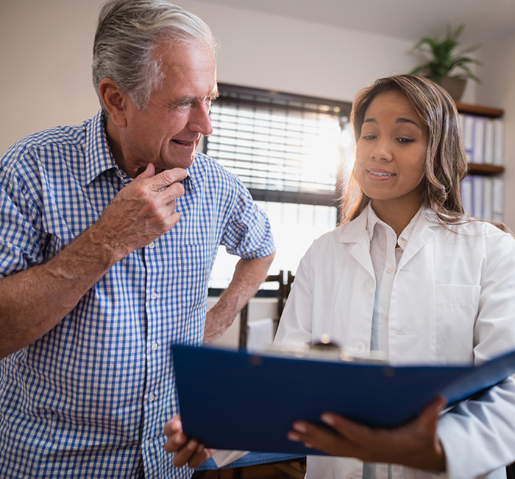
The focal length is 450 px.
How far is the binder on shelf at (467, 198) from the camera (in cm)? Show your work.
Endpoints: (467, 175), (467, 215)
Physical size ≈ 27.1 cm
Size in pixels = 215 − 175 = 40 px
Depth = focal length × physical size / size in pixels = 450 × 27.1 / 40 = 304.9 cm
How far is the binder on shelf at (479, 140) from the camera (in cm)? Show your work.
Endpoints: (480, 117), (477, 163)
Physical size ≈ 31.3 cm
Size in pixels = √((480 − 477)² + (163 − 117)²) = 46 px
Depth = focal length × physical size / size in pixels = 450 × 31.3 / 46 = 306.2 cm
